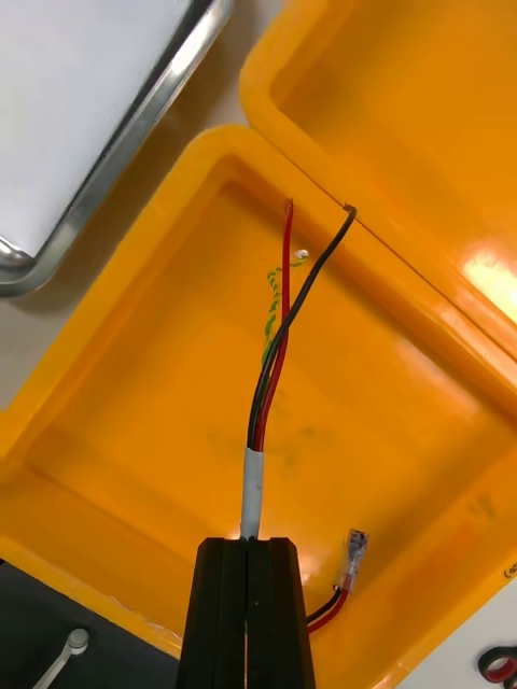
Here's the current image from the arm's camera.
What is the depth value of the surface at [348, 37] (millimeters)? No need to be exact.
=> 262 millimeters
How do the surface at [38, 214] and the surface at [343, 645] compare, which is closer to the camera?
=> the surface at [38, 214]
Depth reading at the surface at [33, 281] (millimeters)? No need to be exact.
=> 271 millimeters
Quick one: depth of the surface at [355, 37] (millimeters)? No need to be exact.
=> 262 millimeters
Find the distance between the surface at [43, 315] and the camera. Report lengths in millimeters. No need to be exact.
=> 304 millimeters
Depth estimate for the surface at [446, 100], please. Report lengths in millimeters. No need to be exact.
=> 273 millimeters
Measure the surface at [348, 37] to the surface at [446, 100], straight line. Report lengths in millimeters. No need to be exact.
=> 75 millimeters
How far apart, point to point, are the surface at [33, 281] and the surface at [38, 214] (millimeters)? No need to be exact.
=> 48 millimeters
